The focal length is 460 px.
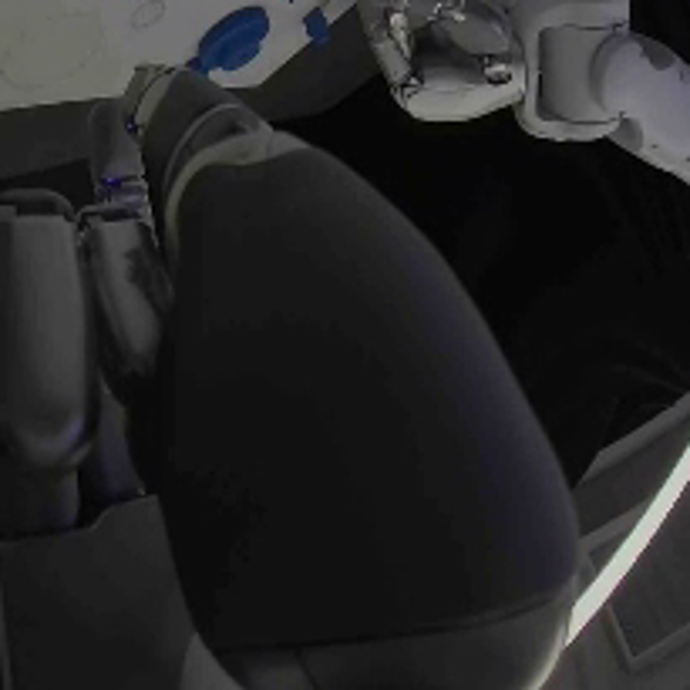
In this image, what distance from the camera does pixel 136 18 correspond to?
21.3 cm

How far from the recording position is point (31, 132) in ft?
0.85

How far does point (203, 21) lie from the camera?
26.5 cm

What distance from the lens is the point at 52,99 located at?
9.19 inches

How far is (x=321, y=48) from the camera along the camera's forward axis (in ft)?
1.61

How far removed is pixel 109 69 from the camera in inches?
9.63

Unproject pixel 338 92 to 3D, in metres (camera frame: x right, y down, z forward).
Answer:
(-0.001, -0.373, 0.790)

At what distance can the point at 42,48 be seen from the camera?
181mm

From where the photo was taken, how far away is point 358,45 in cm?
55.9

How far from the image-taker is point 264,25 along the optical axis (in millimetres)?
305
